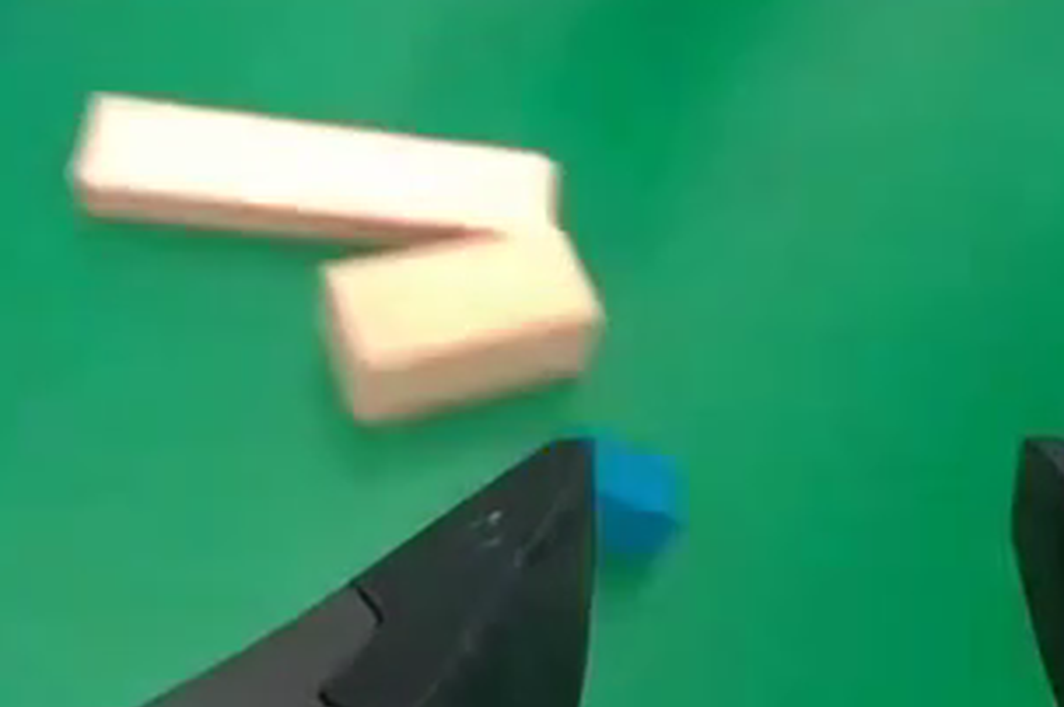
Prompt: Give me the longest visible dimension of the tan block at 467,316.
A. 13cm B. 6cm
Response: B

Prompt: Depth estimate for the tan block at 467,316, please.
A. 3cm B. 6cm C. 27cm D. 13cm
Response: C

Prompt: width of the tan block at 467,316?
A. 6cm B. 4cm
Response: B

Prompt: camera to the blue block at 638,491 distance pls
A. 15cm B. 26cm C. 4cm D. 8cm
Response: B

